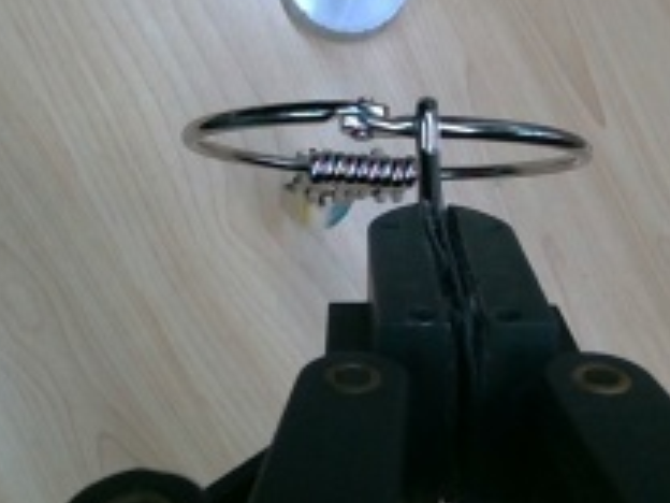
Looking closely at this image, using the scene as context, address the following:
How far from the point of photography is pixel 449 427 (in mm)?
81

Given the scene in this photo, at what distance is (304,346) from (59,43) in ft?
0.558

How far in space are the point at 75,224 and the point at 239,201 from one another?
0.231 ft

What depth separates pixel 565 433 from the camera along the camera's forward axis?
0.216 feet

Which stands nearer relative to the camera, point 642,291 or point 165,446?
point 165,446

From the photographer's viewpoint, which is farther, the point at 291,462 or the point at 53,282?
the point at 53,282

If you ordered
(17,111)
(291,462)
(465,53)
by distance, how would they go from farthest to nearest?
(465,53)
(17,111)
(291,462)

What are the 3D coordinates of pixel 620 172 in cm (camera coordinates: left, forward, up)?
(-14.2, 34.0, 3.9)

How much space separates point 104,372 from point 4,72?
13.5cm

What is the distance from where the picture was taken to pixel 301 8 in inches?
11.97

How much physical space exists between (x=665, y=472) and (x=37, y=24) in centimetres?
31.2

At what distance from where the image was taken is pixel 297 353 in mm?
323

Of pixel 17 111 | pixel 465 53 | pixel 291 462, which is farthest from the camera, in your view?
pixel 465 53

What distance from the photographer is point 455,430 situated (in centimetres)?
8.2

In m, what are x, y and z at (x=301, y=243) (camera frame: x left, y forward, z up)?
(0.015, 0.321, 0.004)

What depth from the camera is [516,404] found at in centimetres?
7.9

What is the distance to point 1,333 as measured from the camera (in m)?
0.305

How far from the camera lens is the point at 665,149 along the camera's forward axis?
0.342 meters

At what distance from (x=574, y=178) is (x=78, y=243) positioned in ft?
0.760

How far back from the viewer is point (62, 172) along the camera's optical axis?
0.306m

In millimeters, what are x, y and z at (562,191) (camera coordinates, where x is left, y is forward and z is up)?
(-111, 336, 29)

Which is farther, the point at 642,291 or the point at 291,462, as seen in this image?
the point at 642,291

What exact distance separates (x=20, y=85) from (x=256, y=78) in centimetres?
9.9
